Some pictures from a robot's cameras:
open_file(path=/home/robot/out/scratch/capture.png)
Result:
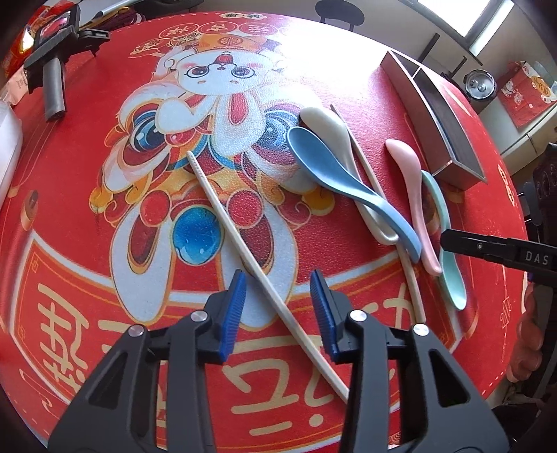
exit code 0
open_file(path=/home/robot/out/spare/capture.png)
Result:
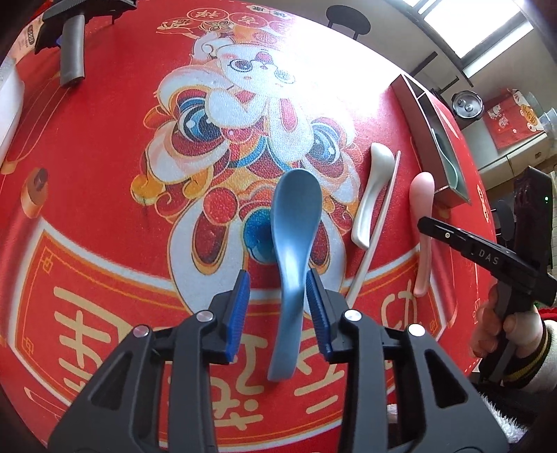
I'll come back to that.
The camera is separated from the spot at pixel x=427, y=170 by 10.1 inches.
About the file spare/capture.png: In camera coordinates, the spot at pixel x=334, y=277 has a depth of 6.3 inches.
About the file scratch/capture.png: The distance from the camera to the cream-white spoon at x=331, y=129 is 6.6 inches.
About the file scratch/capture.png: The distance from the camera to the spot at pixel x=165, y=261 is 4.9 inches.
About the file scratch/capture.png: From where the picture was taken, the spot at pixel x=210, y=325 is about 3.0 inches away.
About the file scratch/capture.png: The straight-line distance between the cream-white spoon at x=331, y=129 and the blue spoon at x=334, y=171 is 1.6 inches.
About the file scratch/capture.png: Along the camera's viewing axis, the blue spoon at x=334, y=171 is 6.3 inches out.
